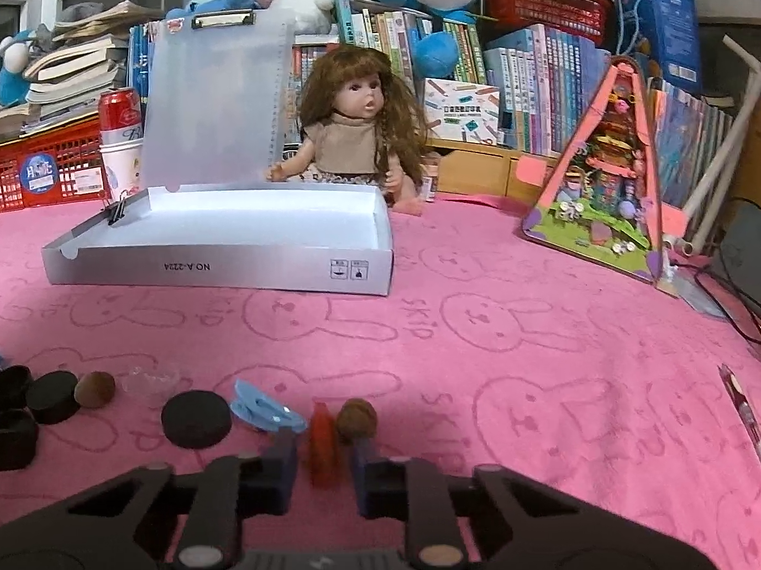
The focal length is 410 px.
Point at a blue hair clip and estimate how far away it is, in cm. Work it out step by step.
Position in the image: (258, 410)
Edges: (256, 428), (274, 399)
Apparent size = sqrt((274 - 256)**2 + (428 - 399)**2) = 34 px
Physical size ~ 1.5 cm
Distance = focal length * physical size / apparent size = 410 * 1.5 / 34 = 18.1 cm
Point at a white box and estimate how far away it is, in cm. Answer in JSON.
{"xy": [196, 250], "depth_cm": 28.3}
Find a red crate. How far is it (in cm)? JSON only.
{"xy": [49, 158], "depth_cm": 56.5}
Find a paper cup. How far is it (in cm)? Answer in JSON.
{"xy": [120, 158], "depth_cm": 51.2}
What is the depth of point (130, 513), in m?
0.065
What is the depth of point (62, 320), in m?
0.259
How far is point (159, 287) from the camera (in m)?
0.298
